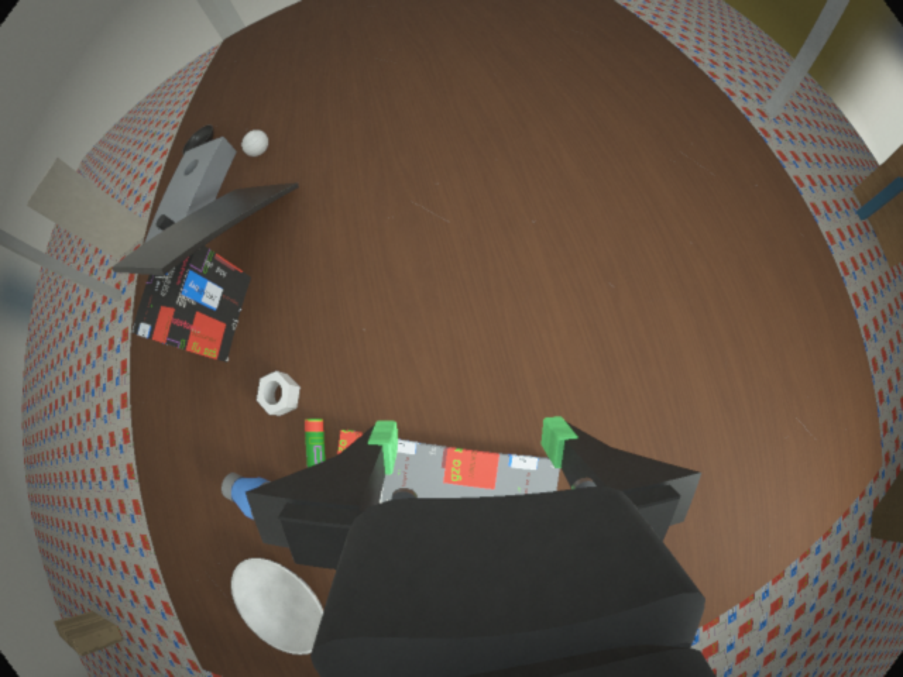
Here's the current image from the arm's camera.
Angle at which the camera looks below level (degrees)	75
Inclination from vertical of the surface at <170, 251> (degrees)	53
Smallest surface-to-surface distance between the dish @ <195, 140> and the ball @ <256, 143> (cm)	14.5
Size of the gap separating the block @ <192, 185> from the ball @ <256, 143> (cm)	4.5
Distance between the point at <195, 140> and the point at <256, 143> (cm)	25.8
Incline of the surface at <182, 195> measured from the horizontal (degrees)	0
